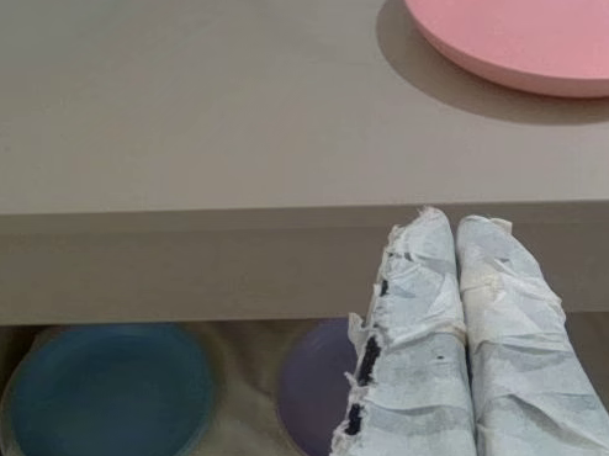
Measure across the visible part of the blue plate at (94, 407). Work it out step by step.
Real span: about 20.0 cm
Edges: (8, 407), (212, 407)
Apparent span = 212 - 8 = 204 px
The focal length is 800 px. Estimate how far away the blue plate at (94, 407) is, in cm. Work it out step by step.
Depth = focal length * real span / apparent span = 800 * 20.0 / 204 = 78.4 cm
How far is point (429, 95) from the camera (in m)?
0.458
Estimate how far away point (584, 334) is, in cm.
86.4
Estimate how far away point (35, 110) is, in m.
0.453
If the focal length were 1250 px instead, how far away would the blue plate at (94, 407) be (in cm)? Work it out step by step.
Depth = focal length * real span / apparent span = 1250 * 20.0 / 204 = 122.5 cm
